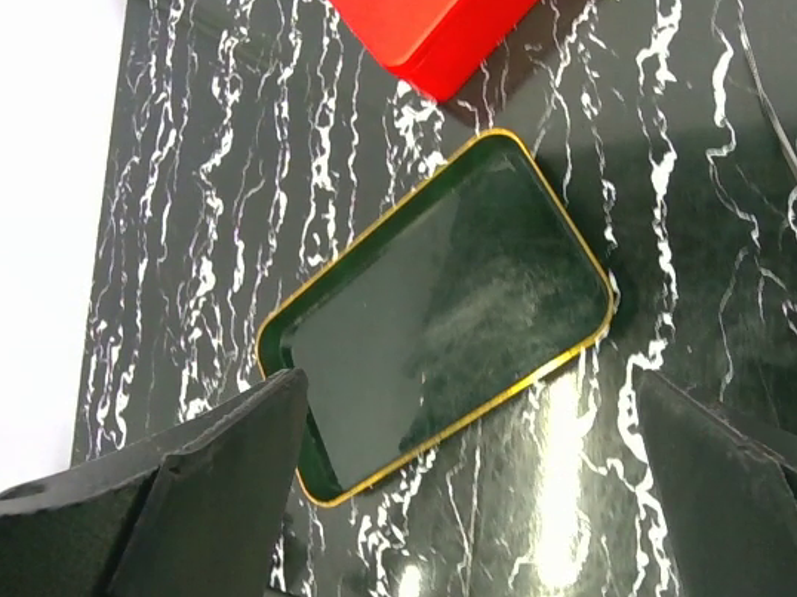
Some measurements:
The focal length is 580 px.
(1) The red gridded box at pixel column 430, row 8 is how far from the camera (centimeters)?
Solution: About 42.6 cm.
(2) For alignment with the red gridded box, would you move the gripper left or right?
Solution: Left.
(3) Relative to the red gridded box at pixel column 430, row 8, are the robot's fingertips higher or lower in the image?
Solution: Lower.
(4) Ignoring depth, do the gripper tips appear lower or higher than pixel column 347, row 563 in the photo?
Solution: Higher.
